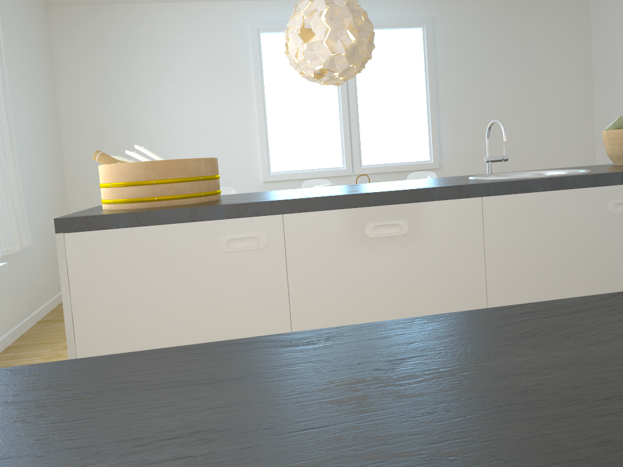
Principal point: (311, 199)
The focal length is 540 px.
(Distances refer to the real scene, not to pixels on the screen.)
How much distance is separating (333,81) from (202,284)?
255cm

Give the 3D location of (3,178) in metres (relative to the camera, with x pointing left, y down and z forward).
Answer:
(1.94, -0.13, 3.39)

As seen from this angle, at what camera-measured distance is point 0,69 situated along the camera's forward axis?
12.0 ft

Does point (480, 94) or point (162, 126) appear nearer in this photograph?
point (162, 126)

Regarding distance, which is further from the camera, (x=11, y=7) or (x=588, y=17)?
(x=588, y=17)

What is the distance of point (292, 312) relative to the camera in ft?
5.01

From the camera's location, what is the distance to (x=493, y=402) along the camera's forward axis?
20 cm

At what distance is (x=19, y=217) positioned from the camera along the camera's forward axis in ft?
11.9

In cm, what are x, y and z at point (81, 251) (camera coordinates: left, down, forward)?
(61, 14, 143)

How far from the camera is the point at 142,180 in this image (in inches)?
62.2

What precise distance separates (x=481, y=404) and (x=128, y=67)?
18.0 feet

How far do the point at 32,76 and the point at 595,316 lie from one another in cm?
496

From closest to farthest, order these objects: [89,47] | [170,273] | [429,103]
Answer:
[170,273] → [89,47] → [429,103]

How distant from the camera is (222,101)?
5.37 meters

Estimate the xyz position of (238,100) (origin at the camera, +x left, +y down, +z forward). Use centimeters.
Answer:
(73, -100, 539)

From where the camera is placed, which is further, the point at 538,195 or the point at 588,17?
the point at 588,17

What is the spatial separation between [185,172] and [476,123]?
480 cm

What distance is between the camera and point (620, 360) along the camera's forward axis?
233 mm

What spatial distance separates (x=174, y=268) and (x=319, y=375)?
4.23 ft

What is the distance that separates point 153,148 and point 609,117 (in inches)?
190

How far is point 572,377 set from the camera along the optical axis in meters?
0.22

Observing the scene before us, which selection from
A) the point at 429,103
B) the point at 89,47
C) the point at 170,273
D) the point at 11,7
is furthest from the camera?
the point at 429,103

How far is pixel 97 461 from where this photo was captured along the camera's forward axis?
180mm
